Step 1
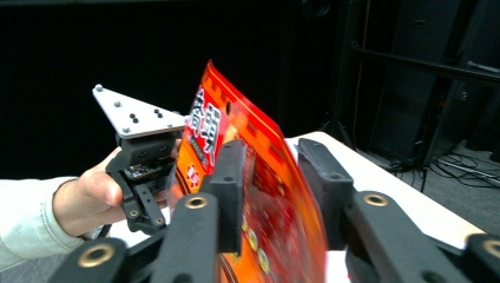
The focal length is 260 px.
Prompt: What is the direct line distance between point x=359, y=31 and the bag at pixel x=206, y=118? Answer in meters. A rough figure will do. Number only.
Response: 1.50

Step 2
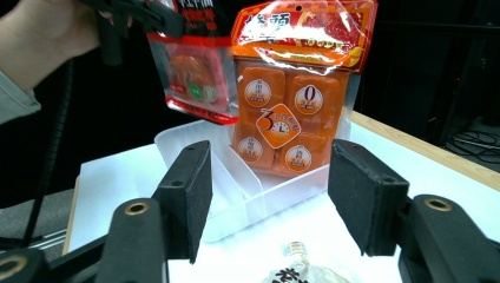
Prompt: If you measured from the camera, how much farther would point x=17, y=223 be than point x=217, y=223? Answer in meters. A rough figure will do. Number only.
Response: 1.05

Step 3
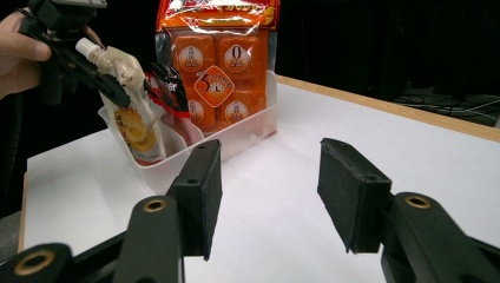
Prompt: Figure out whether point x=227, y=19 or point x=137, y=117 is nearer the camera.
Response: point x=137, y=117

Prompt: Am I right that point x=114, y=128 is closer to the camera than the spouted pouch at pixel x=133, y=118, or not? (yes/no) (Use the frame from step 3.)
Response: no

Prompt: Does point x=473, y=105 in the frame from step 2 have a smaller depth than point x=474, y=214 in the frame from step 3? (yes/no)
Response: no

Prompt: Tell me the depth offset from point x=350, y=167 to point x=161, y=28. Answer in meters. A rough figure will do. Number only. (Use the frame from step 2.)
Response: 0.17

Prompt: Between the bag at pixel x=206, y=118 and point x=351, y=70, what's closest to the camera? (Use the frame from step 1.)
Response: bag at pixel x=206, y=118

